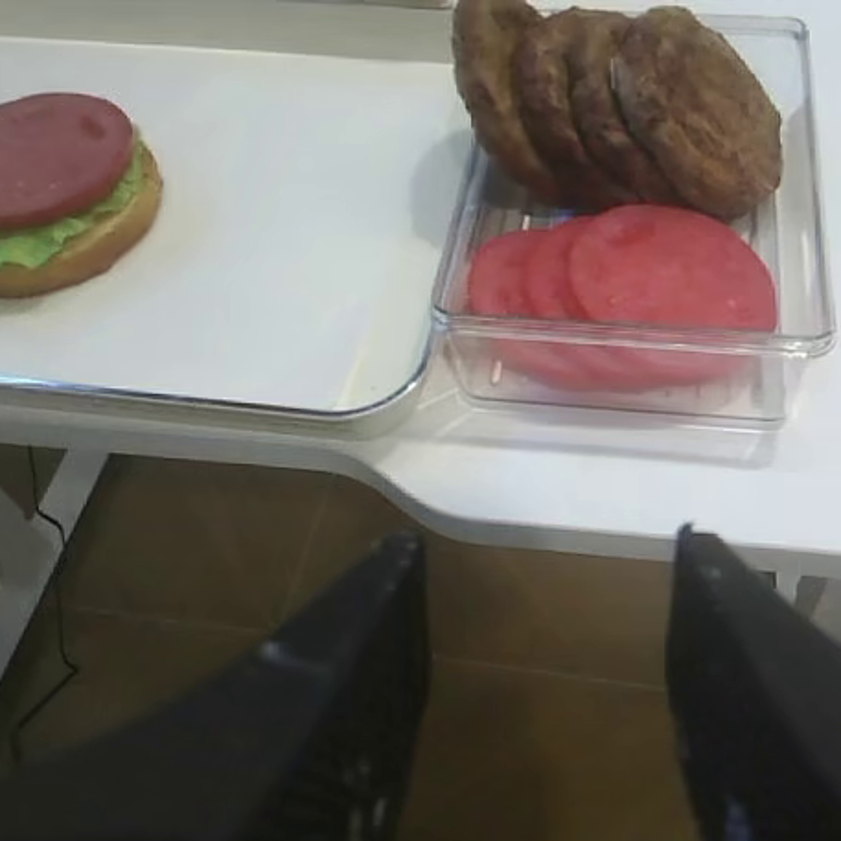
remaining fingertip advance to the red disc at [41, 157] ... 0.286m
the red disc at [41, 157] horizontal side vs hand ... left
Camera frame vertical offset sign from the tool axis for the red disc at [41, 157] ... up
